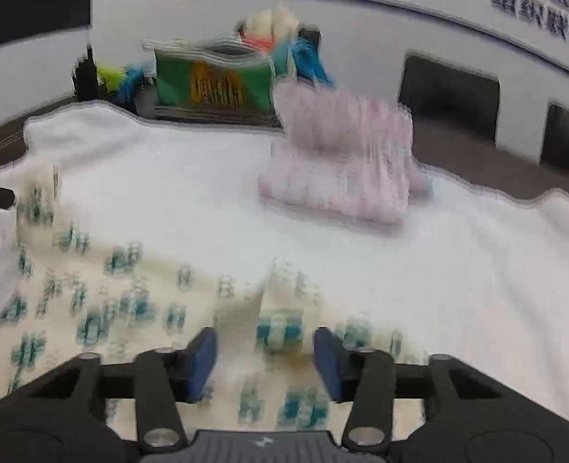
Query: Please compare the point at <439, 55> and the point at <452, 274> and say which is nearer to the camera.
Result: point at <452, 274>
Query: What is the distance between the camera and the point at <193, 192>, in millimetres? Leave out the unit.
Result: 397
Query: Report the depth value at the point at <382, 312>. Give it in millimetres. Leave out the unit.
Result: 271
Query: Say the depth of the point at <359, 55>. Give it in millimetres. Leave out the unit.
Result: 2179
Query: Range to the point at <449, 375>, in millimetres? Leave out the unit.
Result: 77
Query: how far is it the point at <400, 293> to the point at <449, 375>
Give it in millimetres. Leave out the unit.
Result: 224
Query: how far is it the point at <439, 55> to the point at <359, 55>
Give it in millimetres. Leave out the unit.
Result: 566
